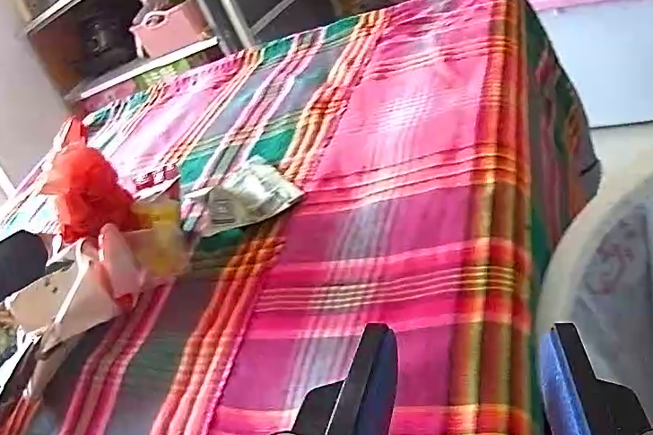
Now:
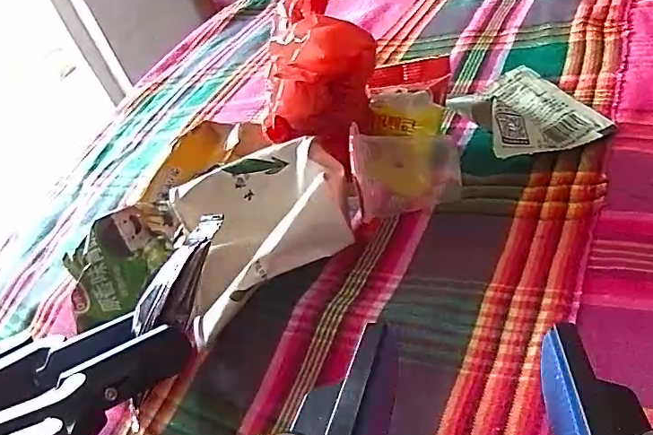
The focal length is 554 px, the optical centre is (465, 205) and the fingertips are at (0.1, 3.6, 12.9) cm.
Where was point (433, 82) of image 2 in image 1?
[171, 182]
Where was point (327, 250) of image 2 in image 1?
[99, 319]
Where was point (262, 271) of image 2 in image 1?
[56, 336]
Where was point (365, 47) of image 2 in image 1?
[93, 166]
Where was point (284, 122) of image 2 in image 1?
[69, 228]
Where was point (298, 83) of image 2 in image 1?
[62, 199]
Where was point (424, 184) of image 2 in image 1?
[173, 263]
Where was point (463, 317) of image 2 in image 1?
[174, 358]
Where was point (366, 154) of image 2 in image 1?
[119, 246]
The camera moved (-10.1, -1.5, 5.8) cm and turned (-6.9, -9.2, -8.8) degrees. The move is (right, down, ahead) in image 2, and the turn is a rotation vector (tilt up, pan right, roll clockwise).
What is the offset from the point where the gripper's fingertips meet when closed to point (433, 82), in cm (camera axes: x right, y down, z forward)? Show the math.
Match in image 1: (171, 182)
Lens distortion: too large to triangulate
Depth ≈ 24.6 cm
Right of the camera = (x − centre x) × depth ÷ focal length = (433 − 465) × 24.6 ÷ 554 = -1.4 cm
Down from the camera = (y − centre y) × depth ÷ focal length = (82 − 205) × 24.6 ÷ 554 = -5.5 cm
From the fingertips = (right, down, depth) − fingertips = (-1.4, -5.5, 24.6) − (0.1, 3.6, 12.9) = (-1.5, -9.1, 11.7) cm
Is that point where the fingertips would close? no
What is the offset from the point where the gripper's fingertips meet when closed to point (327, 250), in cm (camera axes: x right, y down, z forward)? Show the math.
Match in image 1: (99, 319)
Lens distortion: too large to triangulate
Depth ≈ 21.6 cm
Right of the camera = (x − centre x) × depth ÷ focal length = (327 − 465) × 21.6 ÷ 554 = -5.4 cm
Down from the camera = (y − centre y) × depth ÷ focal length = (250 − 205) × 21.6 ÷ 554 = 1.8 cm
From the fingertips = (right, down, depth) − fingertips = (-5.4, 1.8, 21.6) − (0.1, 3.6, 12.9) = (-5.5, -1.8, 8.7) cm
Is that point where the fingertips would close? no
